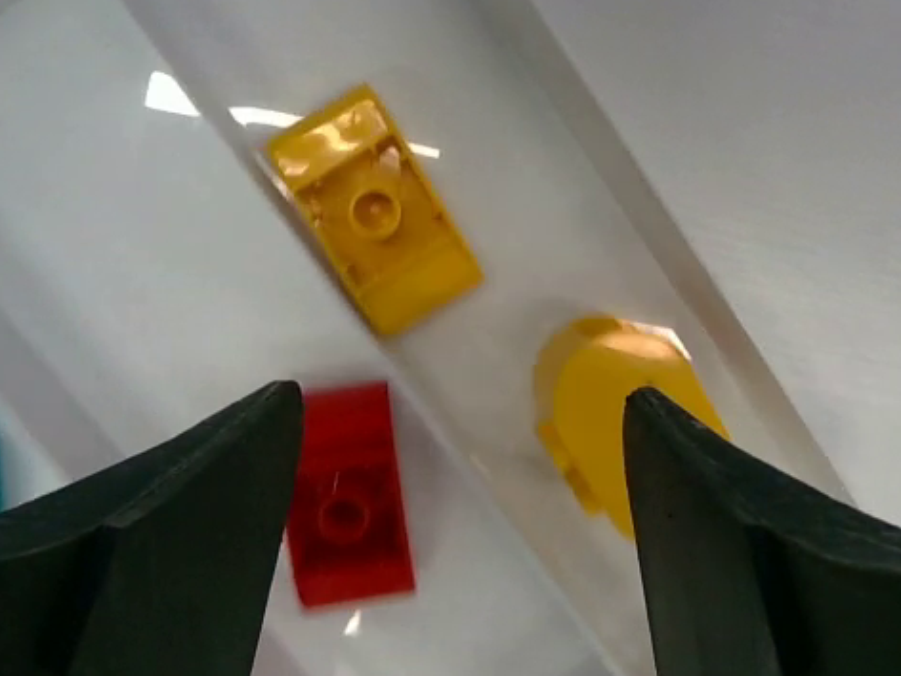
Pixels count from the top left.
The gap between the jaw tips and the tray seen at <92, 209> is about 11.3 centimetres.
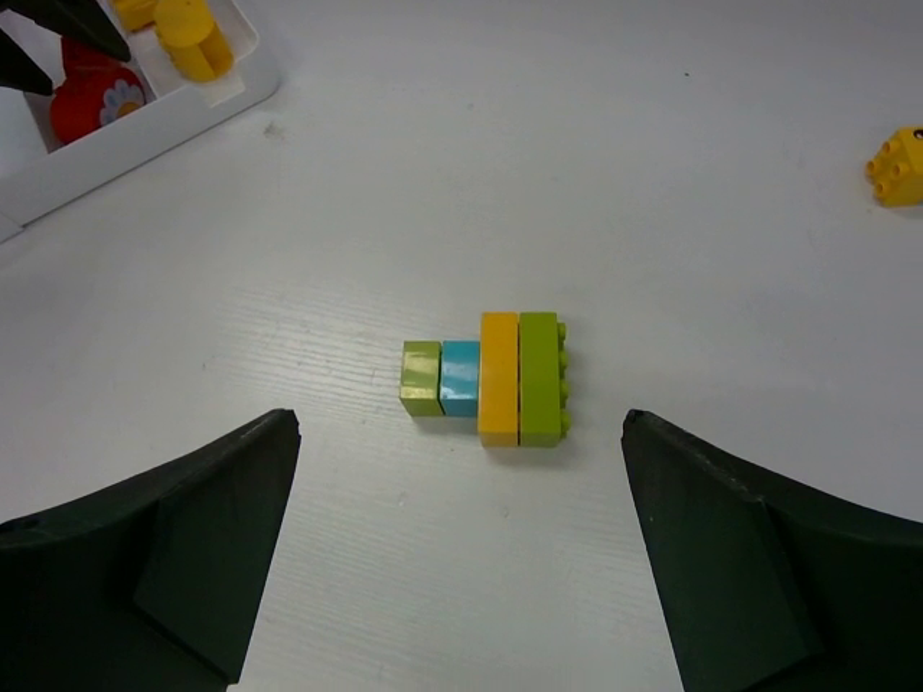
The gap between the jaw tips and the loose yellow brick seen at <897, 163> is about 31.2 centimetres.
